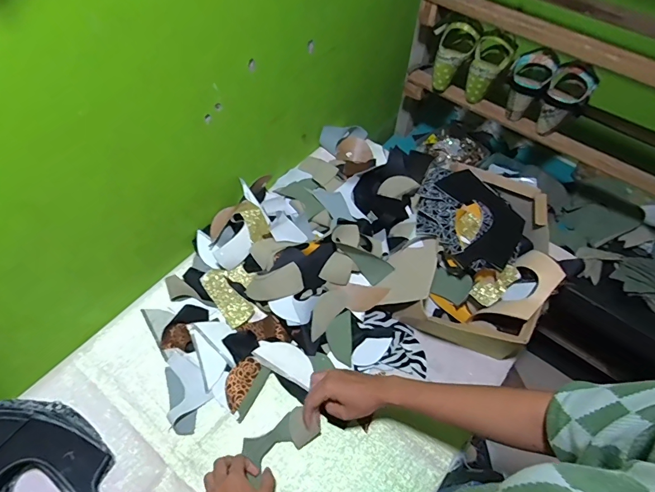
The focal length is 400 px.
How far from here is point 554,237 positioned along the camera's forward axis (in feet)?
3.384

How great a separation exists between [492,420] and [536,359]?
122.9 centimetres

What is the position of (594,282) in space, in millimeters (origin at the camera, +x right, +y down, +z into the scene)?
(642, 87, 951)

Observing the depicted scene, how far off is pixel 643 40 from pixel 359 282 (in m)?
0.771

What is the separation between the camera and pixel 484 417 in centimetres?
45.5

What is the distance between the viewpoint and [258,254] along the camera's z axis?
756 mm

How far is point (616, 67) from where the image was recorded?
0.749 meters

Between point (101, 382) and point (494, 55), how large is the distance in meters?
1.119

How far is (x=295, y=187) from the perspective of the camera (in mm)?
902

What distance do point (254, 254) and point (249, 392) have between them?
0.816 feet

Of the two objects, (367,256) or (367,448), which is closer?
(367,448)

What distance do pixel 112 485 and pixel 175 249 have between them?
1.282ft

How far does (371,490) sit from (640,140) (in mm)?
972

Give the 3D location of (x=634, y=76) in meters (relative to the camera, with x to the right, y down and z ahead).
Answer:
(0.572, -0.316, 0.737)

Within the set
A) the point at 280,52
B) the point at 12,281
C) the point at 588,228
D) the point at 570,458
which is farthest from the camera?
the point at 588,228

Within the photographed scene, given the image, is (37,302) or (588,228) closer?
(37,302)

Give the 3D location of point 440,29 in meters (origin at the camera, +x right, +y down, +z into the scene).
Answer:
(0.258, -0.493, 0.901)

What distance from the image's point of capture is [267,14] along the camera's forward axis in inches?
24.74

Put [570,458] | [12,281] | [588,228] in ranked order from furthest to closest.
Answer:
[588,228] > [12,281] > [570,458]

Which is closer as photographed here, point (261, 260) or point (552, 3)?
point (261, 260)

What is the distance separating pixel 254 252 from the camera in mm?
758

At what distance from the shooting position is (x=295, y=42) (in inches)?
28.01

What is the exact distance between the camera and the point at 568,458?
0.376 m
